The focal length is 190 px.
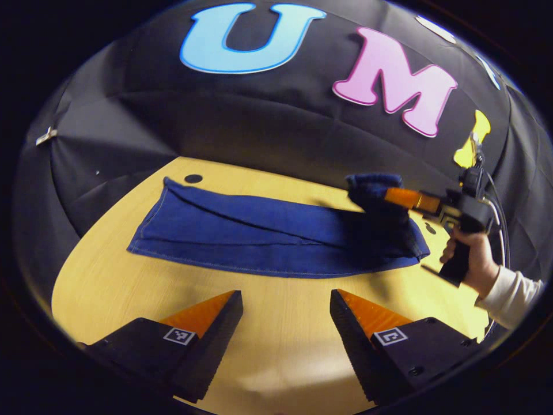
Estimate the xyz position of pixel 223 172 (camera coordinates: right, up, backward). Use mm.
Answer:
(-153, 113, -505)

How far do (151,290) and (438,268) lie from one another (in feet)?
2.26

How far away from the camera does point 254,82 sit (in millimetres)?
318

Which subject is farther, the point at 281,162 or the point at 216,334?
the point at 281,162

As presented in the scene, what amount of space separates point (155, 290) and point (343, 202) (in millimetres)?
516

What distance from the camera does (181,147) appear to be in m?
0.48

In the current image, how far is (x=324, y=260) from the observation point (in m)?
0.33

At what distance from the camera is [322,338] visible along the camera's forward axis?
20.4 centimetres

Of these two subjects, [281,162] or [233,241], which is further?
[281,162]

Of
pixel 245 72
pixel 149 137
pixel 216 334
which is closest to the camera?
pixel 216 334

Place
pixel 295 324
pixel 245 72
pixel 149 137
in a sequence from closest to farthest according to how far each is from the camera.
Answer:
1. pixel 295 324
2. pixel 245 72
3. pixel 149 137

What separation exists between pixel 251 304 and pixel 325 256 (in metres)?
0.18

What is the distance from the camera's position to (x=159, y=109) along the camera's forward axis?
1.152 ft

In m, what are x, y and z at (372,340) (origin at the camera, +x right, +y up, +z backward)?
(0.048, -0.078, -0.061)

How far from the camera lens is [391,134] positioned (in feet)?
1.27

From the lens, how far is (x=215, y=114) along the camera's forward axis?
15.44 inches

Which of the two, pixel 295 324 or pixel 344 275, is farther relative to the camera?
pixel 344 275

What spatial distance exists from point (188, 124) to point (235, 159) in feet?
0.61

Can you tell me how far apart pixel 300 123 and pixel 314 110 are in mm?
49

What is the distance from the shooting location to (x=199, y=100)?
352 mm

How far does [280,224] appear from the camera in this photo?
0.38 m

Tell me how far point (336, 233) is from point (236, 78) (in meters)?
0.46

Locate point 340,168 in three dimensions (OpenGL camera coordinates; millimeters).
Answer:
(184, 132, -503)
